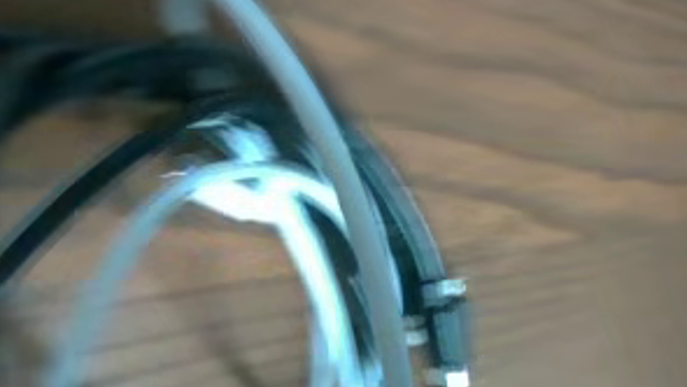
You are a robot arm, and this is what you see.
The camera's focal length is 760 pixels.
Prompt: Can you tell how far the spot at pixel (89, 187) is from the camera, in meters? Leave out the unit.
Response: 0.144

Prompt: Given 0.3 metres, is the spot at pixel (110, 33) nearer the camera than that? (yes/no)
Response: yes

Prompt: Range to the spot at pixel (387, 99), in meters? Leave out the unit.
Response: 0.189

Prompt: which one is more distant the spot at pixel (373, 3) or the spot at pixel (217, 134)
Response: spot at pixel (373, 3)

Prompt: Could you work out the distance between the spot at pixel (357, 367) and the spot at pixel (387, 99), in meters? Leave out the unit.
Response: 0.067

